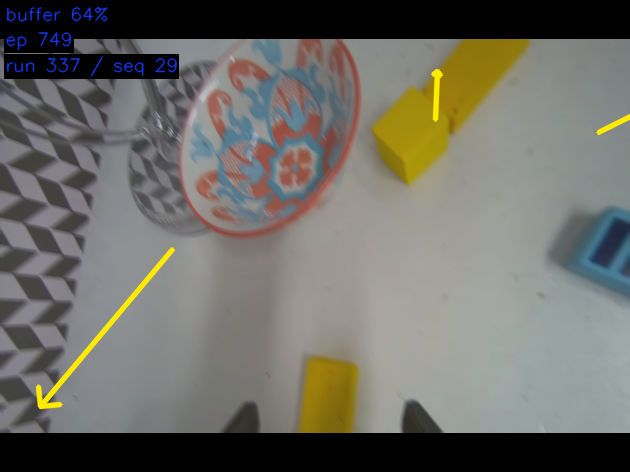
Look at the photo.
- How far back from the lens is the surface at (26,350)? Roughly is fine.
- 273 mm
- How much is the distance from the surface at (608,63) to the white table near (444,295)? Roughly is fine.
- 142 mm
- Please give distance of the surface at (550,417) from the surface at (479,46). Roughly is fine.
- 191 mm
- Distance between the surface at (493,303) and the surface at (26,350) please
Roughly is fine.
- 446 mm
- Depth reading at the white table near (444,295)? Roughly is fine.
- 147 mm
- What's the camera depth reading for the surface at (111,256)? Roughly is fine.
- 283 mm
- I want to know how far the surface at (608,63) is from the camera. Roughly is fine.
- 143 mm
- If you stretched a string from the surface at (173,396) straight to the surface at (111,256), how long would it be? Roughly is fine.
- 166 mm
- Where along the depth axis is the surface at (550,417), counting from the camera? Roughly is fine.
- 117 mm
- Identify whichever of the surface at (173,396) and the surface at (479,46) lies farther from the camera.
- the surface at (173,396)
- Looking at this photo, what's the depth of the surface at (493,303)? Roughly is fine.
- 137 mm
